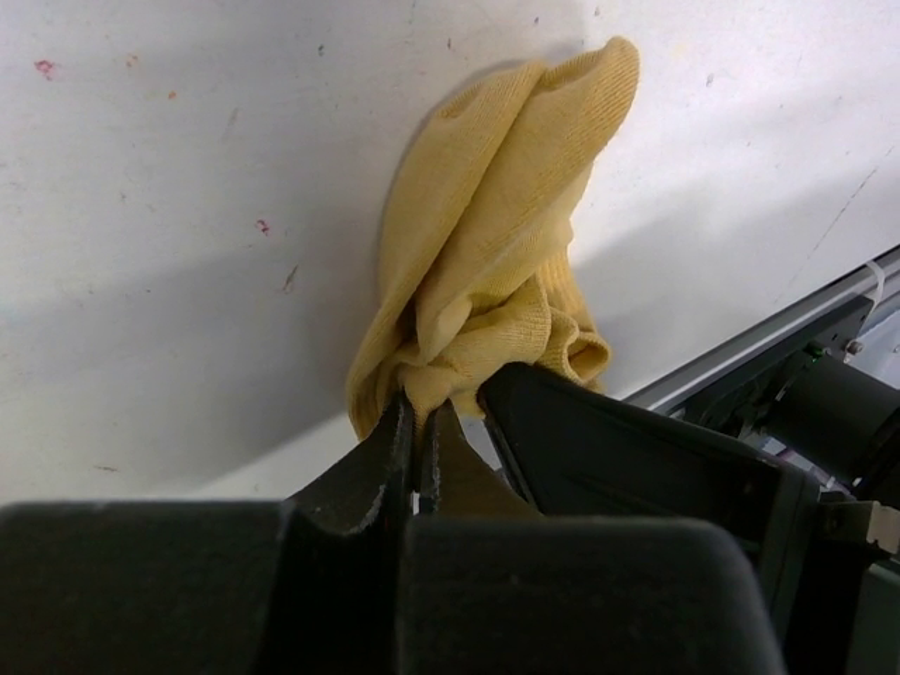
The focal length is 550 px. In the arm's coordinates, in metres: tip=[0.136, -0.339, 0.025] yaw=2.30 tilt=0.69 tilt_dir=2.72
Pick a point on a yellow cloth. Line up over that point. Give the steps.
Yellow cloth: pixel (454, 308)
Where the gripper would land: (394, 375)
Gap right in the image ≈ 0.007 m
Gap up in the image ≈ 0.030 m
Image right, in the arm's axes = (cos(yaw), sin(yaw)) = (cos(2.30), sin(2.30)) = (-0.666, 0.746)
Image up, in the arm's axes = (-sin(yaw), cos(yaw)) = (-0.746, -0.666)
Move = gap right * image right + gap up * image up = 0.007 * (-0.666, 0.746) + 0.030 * (-0.746, -0.666) = (-0.027, -0.015) m
New position = tip + move = (0.136, -0.339) + (-0.027, -0.015) = (0.109, -0.354) m
Length of the move = sqrt((-0.027)^2 + (-0.015)^2) = 0.031 m
Lined up to begin with (within 0.02 m)? 0.031 >= 0.02, so no
